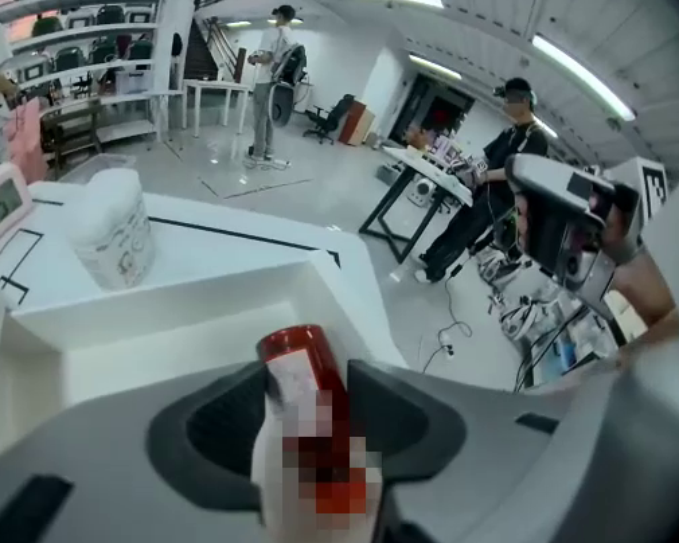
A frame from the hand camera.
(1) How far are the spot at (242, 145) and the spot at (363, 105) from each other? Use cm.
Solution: 294.6 centimetres.
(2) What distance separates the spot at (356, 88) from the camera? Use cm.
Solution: 342.3 centimetres.
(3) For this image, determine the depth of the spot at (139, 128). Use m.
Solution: 1.381 metres.
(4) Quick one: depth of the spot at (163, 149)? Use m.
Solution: 1.518 metres.
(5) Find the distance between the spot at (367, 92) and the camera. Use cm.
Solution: 353.7 centimetres.
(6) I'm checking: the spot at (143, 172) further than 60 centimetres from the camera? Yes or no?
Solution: Yes.
